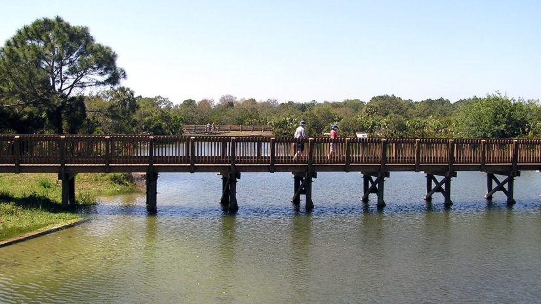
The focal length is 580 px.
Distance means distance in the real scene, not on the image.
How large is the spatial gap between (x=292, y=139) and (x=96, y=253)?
11.0m

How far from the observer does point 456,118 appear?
7538 centimetres

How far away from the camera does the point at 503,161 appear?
28.5 m

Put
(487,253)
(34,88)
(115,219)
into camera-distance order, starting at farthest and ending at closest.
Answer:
(34,88) > (115,219) > (487,253)

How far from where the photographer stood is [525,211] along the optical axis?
27.1 metres

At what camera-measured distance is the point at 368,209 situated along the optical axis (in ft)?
87.9

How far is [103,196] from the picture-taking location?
28703 mm

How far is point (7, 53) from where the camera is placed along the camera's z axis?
114 ft

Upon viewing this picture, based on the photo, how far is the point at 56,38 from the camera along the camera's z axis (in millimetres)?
37500

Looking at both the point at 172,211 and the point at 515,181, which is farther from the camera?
the point at 515,181

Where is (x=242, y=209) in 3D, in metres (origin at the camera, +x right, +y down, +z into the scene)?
(-1.25, 2.61, 26.38)

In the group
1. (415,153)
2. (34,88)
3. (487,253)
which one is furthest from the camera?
(34,88)

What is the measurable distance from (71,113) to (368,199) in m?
20.3

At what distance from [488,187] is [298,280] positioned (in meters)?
18.5

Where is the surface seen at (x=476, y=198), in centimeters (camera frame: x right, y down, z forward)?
(1094, 249, 3083)

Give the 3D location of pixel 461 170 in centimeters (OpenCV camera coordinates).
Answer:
(926, 88, 2816)

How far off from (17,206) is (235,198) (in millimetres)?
8947

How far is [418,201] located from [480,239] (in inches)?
344

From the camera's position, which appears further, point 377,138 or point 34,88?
point 34,88

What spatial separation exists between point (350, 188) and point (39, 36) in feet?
72.4

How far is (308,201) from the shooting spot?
26500 millimetres

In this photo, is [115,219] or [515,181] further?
[515,181]

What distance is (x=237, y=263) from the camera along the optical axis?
1716cm
